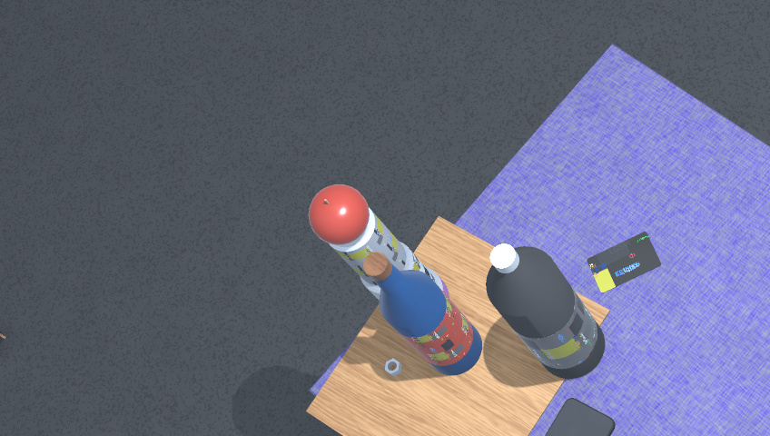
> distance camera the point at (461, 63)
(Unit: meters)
3.23 m.
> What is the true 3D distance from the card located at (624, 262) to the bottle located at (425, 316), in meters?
0.31 m.
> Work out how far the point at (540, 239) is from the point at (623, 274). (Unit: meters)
0.13 m.
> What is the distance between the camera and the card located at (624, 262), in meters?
2.21 m.
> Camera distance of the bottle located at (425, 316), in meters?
2.07 m.
